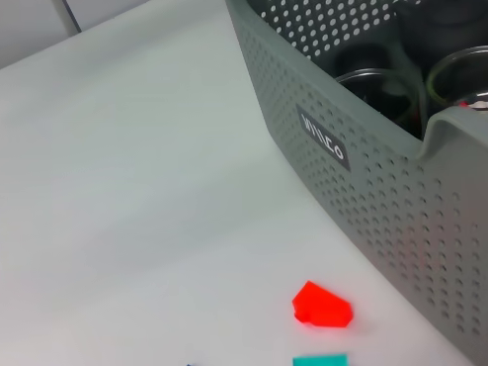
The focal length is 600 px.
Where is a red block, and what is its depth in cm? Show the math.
Position in the image: (322, 304)
Edges: (296, 296), (348, 325)
Size in the image = √((348 − 296)² + (325 − 296)²) = 60 px
Physical size ≈ 3.5 cm
Depth = focal length × physical size ÷ size in the image = 600 × 3.5 ÷ 60 = 35.0 cm
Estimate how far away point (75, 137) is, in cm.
61.9
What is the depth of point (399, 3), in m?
0.543
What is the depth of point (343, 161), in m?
0.343
